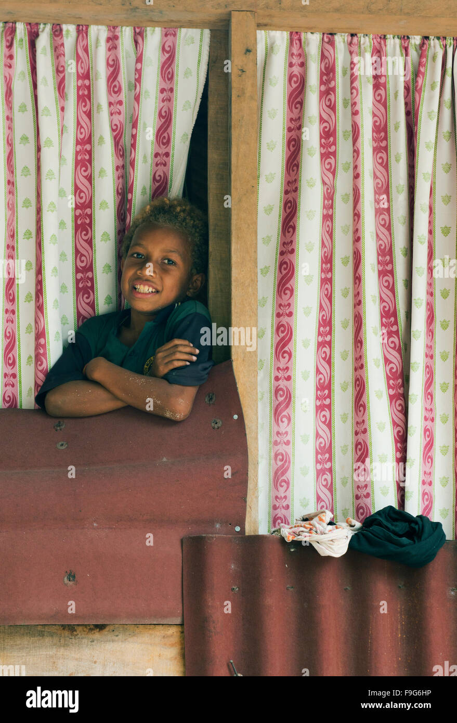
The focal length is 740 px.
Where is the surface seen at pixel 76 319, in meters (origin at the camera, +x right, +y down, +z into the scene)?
(-0.61, -0.17, 2.95)

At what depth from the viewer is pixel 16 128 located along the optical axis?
116 inches

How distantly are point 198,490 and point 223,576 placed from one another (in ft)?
0.98

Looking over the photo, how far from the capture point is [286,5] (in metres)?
2.85

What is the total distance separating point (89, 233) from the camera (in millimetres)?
2963

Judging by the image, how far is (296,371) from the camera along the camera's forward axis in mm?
2895

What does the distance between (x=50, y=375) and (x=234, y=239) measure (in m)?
0.86

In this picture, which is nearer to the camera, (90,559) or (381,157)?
(90,559)

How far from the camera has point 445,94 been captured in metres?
2.98

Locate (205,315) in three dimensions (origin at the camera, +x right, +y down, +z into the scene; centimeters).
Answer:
(-9, -17, 282)

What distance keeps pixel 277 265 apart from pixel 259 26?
0.96 m

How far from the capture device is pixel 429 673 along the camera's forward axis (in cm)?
251

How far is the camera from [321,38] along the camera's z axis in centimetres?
299

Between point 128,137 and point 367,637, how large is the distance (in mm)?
2102

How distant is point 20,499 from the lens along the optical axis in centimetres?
251

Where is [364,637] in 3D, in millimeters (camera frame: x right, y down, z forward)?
(464, 940, 2516)

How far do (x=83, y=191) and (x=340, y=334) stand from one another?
3.86ft

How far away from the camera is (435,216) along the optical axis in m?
2.97

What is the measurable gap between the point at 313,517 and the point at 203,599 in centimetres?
51
